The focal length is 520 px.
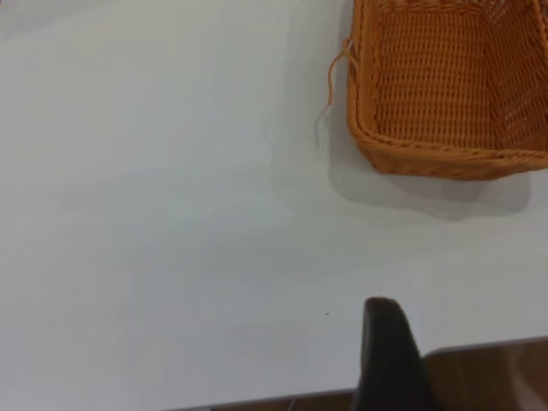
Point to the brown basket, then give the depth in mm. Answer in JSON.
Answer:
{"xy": [445, 85], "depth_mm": 604}

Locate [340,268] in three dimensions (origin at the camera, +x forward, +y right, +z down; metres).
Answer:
(0.511, 0.059, 0.055)

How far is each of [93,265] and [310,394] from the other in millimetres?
240

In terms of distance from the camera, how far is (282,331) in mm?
484

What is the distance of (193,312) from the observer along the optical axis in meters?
0.492

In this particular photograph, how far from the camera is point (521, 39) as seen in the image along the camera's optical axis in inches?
22.24

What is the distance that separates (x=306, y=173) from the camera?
560 mm

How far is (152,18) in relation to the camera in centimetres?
66.0

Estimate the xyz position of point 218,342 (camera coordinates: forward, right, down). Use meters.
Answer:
(0.480, -0.056, 0.119)

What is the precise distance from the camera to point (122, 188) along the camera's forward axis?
0.552m

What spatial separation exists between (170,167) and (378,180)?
8.73 inches

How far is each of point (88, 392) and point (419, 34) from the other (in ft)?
1.733

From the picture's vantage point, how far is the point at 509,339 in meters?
0.481

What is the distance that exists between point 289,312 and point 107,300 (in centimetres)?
17.2

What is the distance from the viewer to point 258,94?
60.7 cm

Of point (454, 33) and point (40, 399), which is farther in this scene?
point (454, 33)
